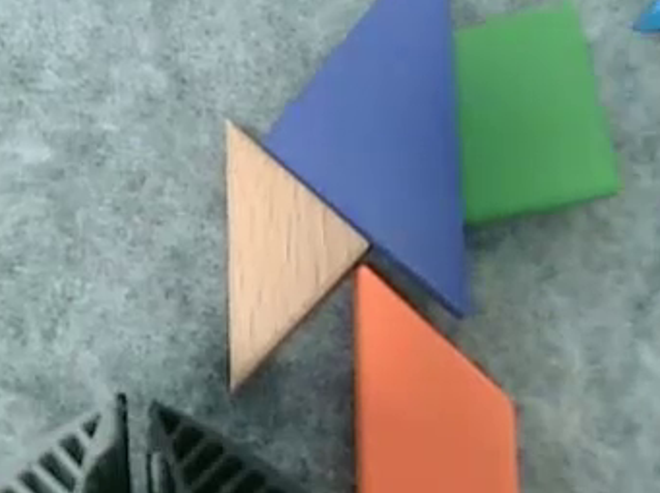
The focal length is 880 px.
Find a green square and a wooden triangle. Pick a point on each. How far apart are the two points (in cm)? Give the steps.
Green square: at (531, 113), depth ≈ 14.3 cm
Wooden triangle: at (279, 246), depth ≈ 13.5 cm
Difference across the image ≈ 4.7 cm
Depth difference = 14.3 - 13.5 = 0.8 cm
Distance = sqrt(difference across the image^2 + depth difference^2) = sqrt(4.7^2 + 0.8^2) = 4.8 cm
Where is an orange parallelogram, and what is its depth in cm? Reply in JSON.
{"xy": [434, 461], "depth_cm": 12.8}
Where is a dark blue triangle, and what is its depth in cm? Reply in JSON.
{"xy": [388, 149], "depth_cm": 13.6}
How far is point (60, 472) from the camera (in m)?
0.11
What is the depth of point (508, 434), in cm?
13.0
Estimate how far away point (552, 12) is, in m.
0.14
